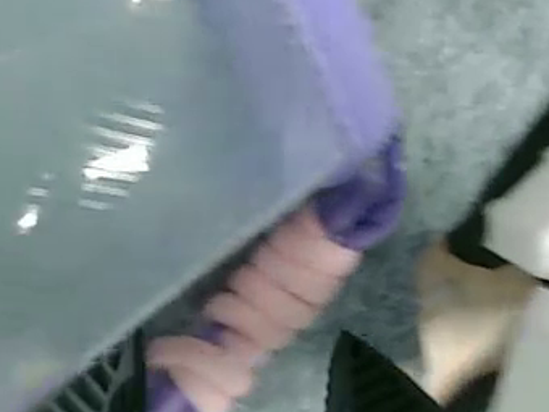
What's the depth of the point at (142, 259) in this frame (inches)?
approximately 5.2 inches
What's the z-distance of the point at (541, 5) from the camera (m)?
approximately 0.149 metres
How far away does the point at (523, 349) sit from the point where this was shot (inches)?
approximately 4.9 inches
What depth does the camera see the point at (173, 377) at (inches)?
approximately 5.1 inches
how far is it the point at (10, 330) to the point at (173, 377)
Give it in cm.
approximately 3.0 centimetres
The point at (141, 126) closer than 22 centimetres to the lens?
yep
